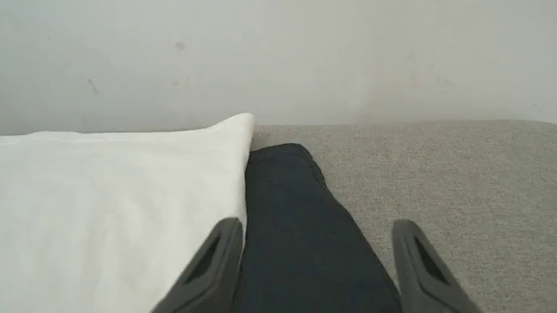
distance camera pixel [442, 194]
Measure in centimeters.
28.0
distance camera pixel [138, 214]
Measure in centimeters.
27.8
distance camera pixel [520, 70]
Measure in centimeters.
45.1
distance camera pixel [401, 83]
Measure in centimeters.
47.8
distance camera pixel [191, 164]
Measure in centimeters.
32.5
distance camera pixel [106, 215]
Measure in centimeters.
28.1
